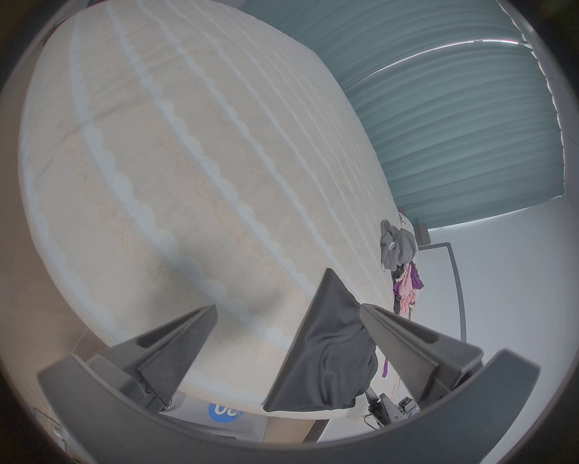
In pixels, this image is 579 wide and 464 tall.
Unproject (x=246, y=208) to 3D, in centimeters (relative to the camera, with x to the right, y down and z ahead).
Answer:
(-4.6, -2.5, 16.4)

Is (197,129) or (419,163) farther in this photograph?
(419,163)

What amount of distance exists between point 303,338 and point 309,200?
201 millimetres

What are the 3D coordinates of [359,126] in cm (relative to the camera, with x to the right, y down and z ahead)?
(43.1, -65.2, 80.3)

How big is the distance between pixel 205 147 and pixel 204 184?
0.141 ft

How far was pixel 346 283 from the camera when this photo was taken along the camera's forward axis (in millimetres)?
289

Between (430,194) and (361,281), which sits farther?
(430,194)

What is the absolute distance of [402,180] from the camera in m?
1.343

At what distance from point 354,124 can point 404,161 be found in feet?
3.059

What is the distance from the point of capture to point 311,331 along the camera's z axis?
0.187 metres

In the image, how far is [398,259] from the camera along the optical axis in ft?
1.615

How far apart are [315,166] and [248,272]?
22.9 centimetres

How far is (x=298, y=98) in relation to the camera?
30.1 centimetres

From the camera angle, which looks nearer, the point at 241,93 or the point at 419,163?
the point at 241,93

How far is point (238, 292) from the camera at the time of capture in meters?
0.141

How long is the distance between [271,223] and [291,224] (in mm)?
33

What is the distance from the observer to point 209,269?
0.412ft

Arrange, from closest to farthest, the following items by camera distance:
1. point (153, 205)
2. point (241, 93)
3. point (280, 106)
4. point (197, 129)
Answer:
1. point (153, 205)
2. point (197, 129)
3. point (241, 93)
4. point (280, 106)

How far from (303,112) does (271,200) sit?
0.260 meters

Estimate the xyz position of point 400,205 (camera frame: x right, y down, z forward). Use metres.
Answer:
(1.264, -0.308, 1.530)

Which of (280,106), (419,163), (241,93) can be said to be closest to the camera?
(241,93)

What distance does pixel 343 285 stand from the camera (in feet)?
0.879

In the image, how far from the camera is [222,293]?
12.9 centimetres
